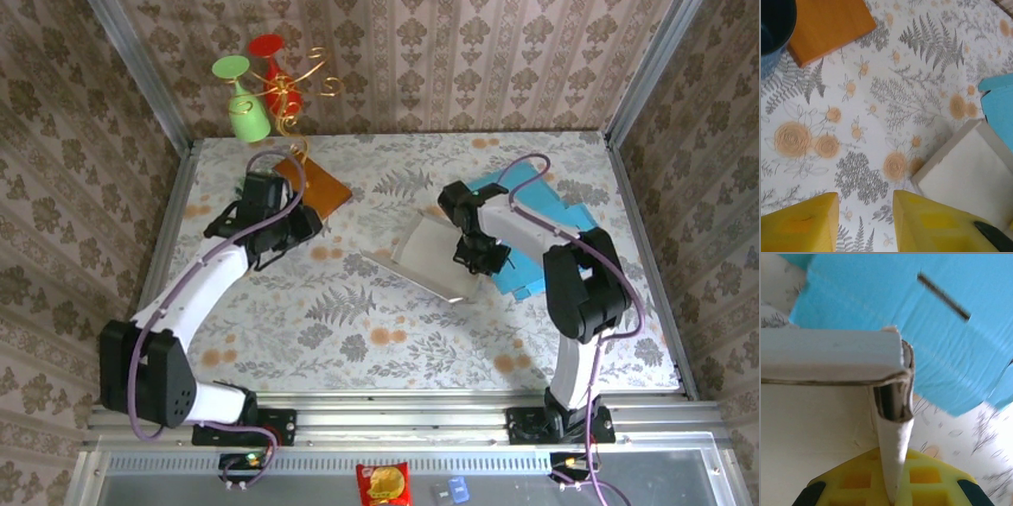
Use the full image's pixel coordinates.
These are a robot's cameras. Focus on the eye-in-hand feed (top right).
Need the left-right offset of the orange board at (829, 26) wrt the fingertips. In m, please. Return JSON. Count right as positive.
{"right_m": -0.042}
depth from camera for the orange board at (829, 26)
In m, please. Return JSON.
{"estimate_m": 0.241}
How much up-down offset separates the orange board at (829, 26) from the TCP's approach line in the tool frame, in m? Return JSON. Positive means down.
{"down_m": -0.073}
